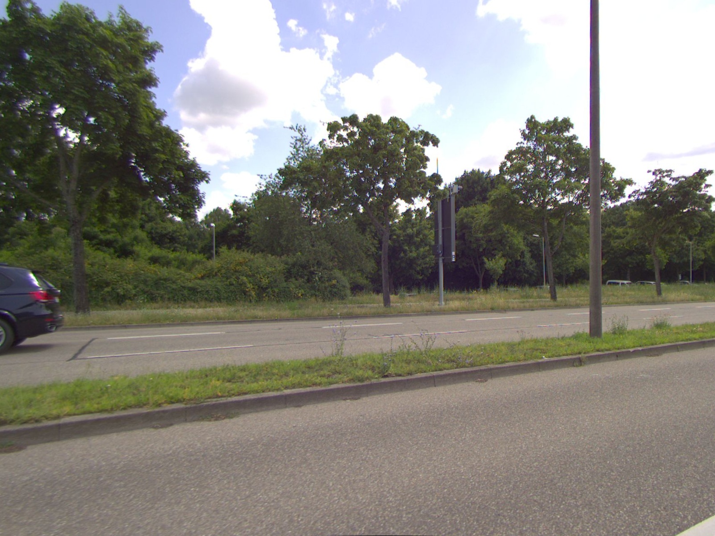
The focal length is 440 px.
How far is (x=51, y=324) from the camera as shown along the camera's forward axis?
30.5 feet

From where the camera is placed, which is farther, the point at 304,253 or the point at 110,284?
the point at 304,253

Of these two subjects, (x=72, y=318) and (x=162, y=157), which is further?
(x=162, y=157)

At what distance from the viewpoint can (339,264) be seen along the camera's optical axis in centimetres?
3173

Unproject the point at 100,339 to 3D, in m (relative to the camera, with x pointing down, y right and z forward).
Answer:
(1.57, -5.86, 10.53)

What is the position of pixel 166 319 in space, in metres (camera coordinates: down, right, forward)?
(1.70, -6.59, 15.74)

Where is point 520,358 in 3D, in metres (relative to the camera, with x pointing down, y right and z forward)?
(1.35, 2.52, 6.63)

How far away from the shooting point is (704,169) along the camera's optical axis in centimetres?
2939

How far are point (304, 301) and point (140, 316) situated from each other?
22.1 feet

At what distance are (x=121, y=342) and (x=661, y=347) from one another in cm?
1127

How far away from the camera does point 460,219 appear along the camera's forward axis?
48651 millimetres

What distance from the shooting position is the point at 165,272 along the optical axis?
2305 centimetres

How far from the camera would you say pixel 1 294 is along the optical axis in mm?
8916

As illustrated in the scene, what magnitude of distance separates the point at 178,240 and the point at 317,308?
94.5 ft

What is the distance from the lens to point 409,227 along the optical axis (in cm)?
4122

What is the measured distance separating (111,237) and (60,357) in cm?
2745

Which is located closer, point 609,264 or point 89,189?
point 89,189

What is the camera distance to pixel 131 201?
18946 millimetres

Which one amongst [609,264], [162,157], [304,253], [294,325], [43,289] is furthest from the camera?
[609,264]

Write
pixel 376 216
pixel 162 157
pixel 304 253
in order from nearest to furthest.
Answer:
1. pixel 162 157
2. pixel 376 216
3. pixel 304 253

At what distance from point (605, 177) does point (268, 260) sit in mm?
20181

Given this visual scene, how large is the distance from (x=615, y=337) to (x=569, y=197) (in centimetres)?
2078

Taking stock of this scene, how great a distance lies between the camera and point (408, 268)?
139ft
